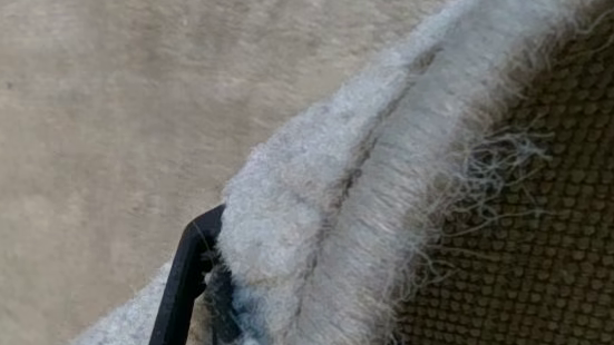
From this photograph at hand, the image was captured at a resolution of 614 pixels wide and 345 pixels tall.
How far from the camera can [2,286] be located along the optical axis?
21.24 inches

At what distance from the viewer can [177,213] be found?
1.387ft

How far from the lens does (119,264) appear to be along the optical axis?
45.8 centimetres

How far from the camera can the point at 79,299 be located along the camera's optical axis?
0.487m

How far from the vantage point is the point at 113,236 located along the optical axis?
0.459m

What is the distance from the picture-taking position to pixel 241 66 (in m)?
0.380

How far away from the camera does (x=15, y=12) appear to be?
1.574 feet

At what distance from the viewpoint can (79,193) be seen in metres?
0.470

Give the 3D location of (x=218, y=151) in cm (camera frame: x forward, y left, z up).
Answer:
(39.9, 4.9, 1.0)

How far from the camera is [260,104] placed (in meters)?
0.377
